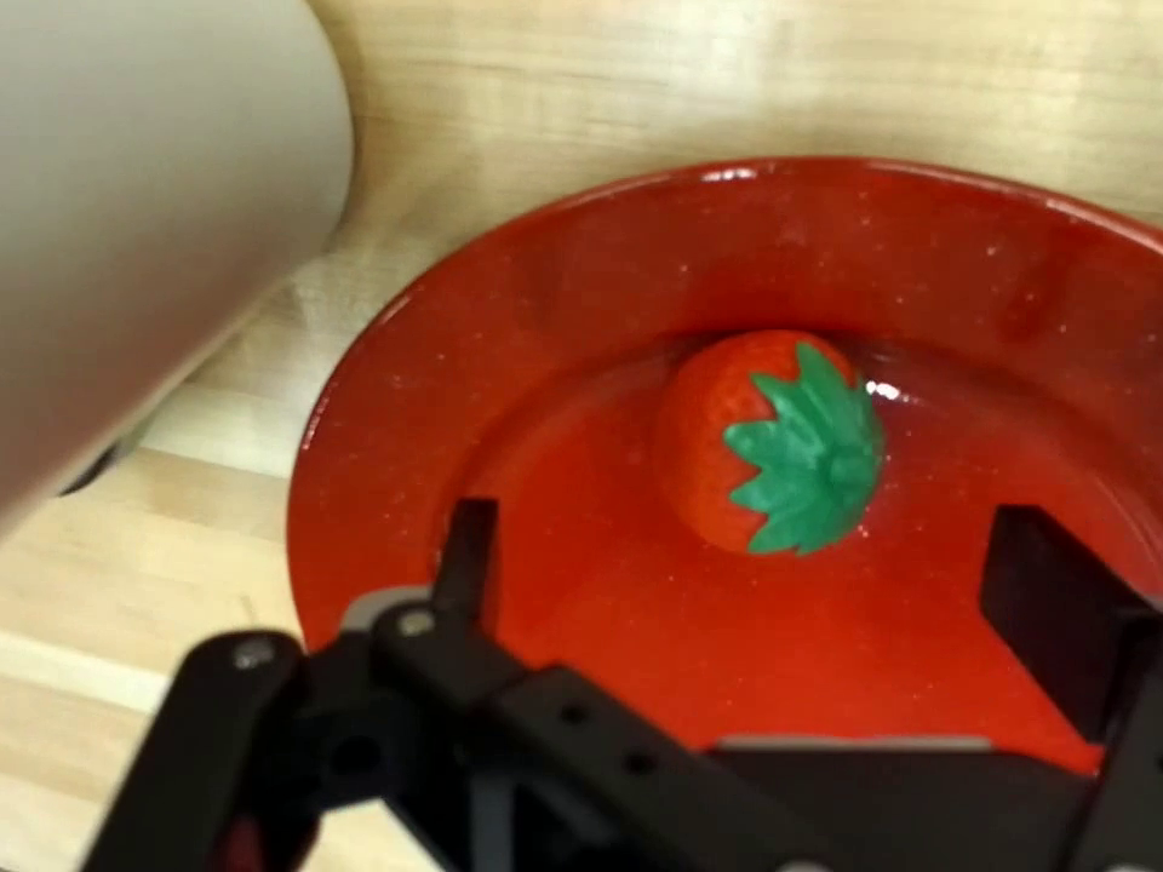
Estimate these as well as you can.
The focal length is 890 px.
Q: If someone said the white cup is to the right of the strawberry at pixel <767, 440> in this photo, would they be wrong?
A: yes
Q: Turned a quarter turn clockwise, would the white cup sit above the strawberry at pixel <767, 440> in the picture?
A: yes
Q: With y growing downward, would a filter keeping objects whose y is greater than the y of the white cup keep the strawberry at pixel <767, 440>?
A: yes
